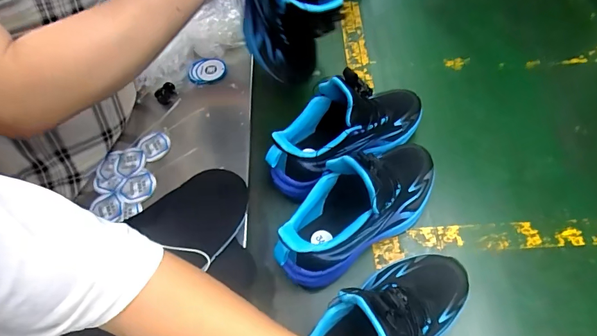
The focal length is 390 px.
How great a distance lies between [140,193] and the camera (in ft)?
1.730

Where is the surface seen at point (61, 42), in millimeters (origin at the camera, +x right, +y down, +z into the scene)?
(-196, -105, 319)

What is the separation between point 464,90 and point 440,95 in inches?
1.47

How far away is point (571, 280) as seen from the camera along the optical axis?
454mm

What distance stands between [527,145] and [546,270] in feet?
0.617

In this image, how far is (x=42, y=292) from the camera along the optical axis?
9.08 inches

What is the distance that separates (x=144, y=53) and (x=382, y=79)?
40.8 centimetres

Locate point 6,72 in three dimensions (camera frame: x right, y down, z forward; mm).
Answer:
(-224, -74, 297)

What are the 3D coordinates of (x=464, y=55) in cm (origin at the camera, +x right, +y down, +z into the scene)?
(28.2, -19.1, 64.7)

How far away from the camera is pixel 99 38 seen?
330 millimetres

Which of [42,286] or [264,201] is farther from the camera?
[264,201]

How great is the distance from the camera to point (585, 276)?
0.456m

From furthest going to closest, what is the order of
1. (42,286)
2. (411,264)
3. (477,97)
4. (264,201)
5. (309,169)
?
(477,97) > (264,201) > (309,169) > (411,264) > (42,286)

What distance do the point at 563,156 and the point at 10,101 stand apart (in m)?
0.653

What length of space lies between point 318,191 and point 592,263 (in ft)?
1.135

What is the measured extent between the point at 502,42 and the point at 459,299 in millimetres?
465

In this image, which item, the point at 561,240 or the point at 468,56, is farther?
the point at 468,56

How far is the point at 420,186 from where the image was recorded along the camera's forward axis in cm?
48.1

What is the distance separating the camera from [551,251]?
47.4cm

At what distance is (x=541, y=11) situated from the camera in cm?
67.7

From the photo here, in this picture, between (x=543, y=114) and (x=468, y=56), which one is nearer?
(x=543, y=114)

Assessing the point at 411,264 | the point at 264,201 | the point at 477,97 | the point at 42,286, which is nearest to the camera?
the point at 42,286

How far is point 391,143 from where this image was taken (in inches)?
21.00
